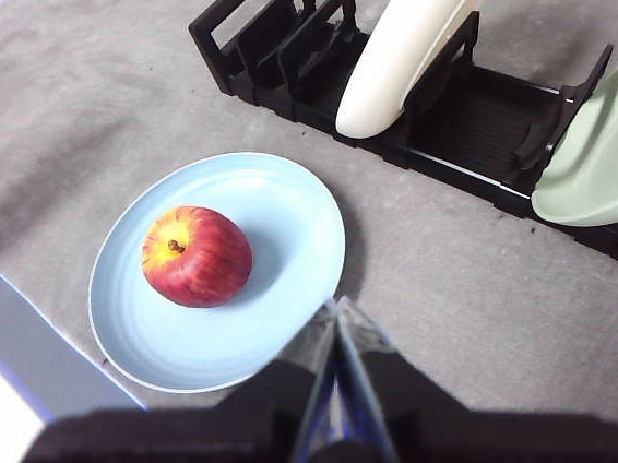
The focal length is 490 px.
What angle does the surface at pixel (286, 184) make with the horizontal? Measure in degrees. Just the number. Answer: 33
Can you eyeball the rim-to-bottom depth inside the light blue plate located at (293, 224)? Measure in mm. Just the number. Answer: 21
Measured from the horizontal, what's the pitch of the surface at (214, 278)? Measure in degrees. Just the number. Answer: 66
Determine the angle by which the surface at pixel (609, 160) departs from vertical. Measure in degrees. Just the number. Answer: 35
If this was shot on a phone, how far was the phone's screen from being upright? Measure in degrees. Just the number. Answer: 57
